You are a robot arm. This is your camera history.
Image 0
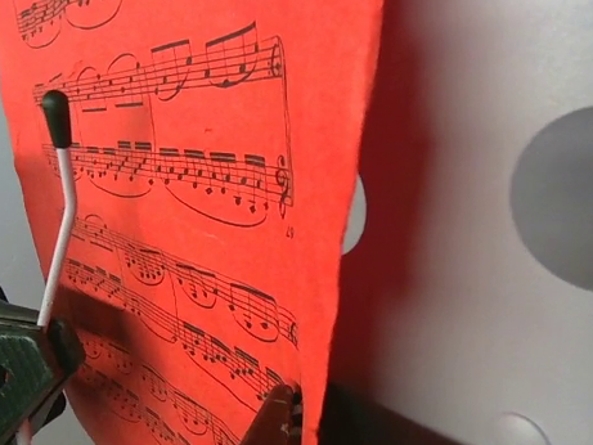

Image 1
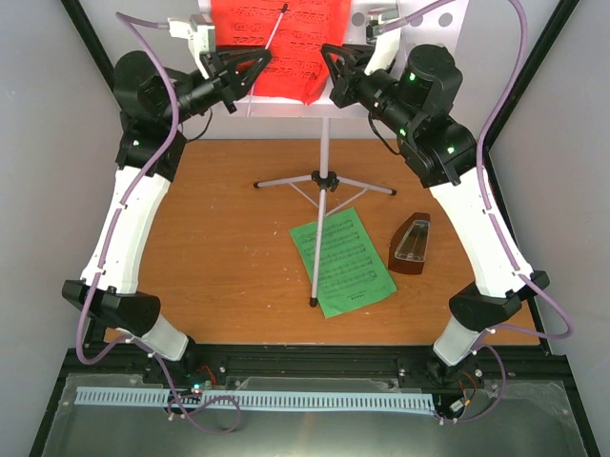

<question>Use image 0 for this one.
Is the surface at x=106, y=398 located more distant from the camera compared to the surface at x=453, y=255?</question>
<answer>Yes</answer>
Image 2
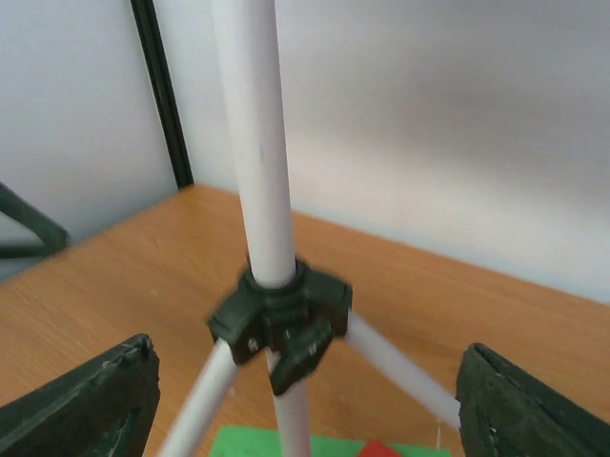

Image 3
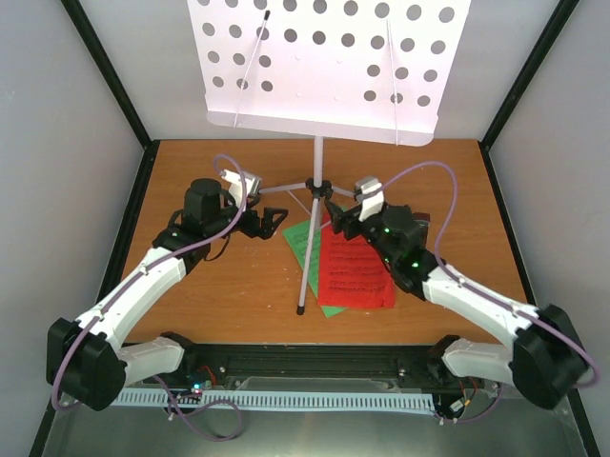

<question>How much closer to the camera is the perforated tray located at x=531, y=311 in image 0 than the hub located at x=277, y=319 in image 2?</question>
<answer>9 cm</answer>
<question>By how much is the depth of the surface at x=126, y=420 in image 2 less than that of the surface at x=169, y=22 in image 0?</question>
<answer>3 cm</answer>
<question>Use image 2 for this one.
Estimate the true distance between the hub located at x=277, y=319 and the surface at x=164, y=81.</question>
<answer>73 cm</answer>
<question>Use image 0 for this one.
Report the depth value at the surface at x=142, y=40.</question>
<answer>12 cm</answer>
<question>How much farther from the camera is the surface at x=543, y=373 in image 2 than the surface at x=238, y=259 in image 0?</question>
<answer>27 cm</answer>
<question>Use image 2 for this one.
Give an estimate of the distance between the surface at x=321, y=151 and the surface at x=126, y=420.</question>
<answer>56 cm</answer>
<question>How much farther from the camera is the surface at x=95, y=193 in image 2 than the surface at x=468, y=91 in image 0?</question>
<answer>66 cm</answer>
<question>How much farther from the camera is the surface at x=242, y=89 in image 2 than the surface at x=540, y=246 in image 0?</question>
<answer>5 cm</answer>
